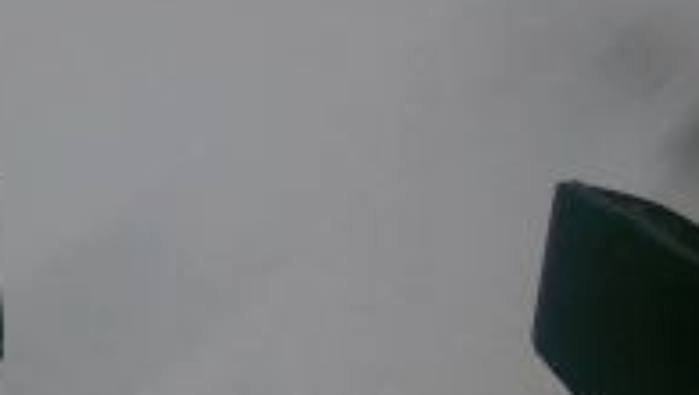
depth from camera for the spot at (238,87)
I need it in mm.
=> Approx. 264 millimeters
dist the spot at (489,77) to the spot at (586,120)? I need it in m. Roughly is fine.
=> Approx. 0.04 meters
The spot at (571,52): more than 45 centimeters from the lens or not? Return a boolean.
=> False
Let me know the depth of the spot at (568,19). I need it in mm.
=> Approx. 359 millimeters
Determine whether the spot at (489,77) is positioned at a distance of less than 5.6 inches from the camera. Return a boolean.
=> False
